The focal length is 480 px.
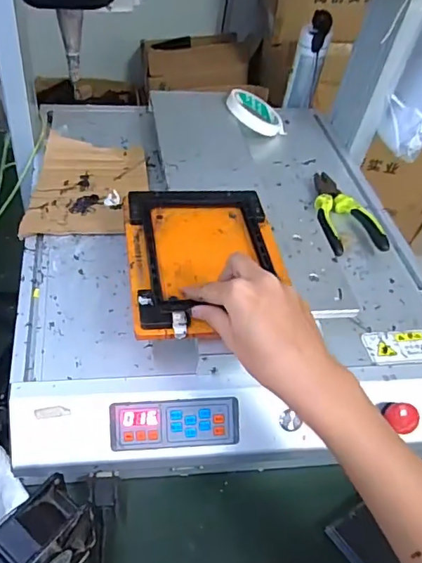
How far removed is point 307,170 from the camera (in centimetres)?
72.2

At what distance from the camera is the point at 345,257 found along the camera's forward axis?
1.930 feet

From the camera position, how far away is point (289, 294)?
14.38 inches

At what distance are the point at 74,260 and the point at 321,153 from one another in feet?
1.400

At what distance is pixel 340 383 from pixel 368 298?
23.7cm

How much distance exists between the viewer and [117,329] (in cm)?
46.4

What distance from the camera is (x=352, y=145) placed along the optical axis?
0.764 metres

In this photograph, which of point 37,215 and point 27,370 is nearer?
point 27,370

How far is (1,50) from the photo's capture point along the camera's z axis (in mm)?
569

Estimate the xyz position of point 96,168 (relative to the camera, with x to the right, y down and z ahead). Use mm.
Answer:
(-154, -146, 637)

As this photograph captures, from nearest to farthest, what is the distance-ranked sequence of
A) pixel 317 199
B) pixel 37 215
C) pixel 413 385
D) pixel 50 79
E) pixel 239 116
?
pixel 413 385
pixel 37 215
pixel 317 199
pixel 239 116
pixel 50 79

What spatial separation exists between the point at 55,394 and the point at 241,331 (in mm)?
181

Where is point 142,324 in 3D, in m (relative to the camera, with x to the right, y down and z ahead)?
(-0.060, 0.038, 0.405)

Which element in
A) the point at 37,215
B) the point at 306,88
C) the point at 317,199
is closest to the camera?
the point at 37,215

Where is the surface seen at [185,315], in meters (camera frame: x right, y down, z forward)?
(-0.023, 0.032, 0.411)

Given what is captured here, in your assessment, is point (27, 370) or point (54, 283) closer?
point (27, 370)

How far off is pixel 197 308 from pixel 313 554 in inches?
10.72

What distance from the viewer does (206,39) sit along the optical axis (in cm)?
213.9

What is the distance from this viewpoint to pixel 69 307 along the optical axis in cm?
47.4

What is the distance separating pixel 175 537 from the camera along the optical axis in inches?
17.08

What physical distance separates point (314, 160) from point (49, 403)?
0.528 meters

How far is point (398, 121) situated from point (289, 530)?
0.545 m

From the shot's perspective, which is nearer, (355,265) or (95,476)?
(95,476)
